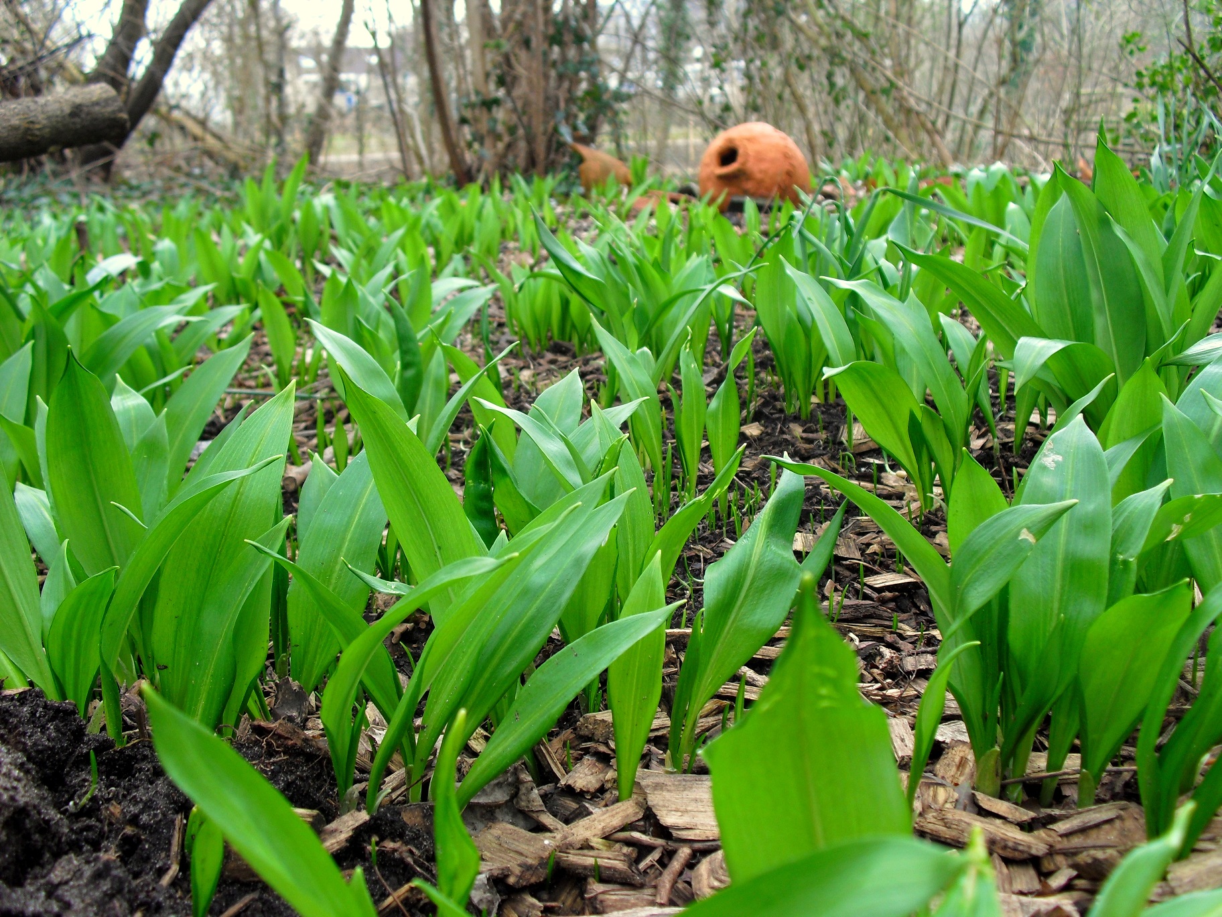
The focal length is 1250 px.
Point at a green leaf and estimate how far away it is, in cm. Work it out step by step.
Position in the image: (218, 564)
Edge pixels: (171, 701), (291, 383)
Span in the image = sqrt((291 - 171)^2 + (701 - 383)^2) = 340 px
Physical span ≈ 14.0 cm
Distance from the camera = focal length * physical span / span in the image = 1250 * 14.0 / 340 = 51.5 cm
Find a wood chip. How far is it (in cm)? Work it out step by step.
Position in the image: (991, 829)
Edge pixels: (918, 818), (1050, 848)
Span in the image = sqrt((1050 - 918)^2 + (848 - 818)^2) = 135 px
Physical span ≈ 5.2 cm
Distance from the camera = focal length * physical span / span in the image = 1250 * 5.2 / 135 = 48.1 cm
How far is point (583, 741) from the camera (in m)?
0.567
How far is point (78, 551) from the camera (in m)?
0.556
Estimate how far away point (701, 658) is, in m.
0.519
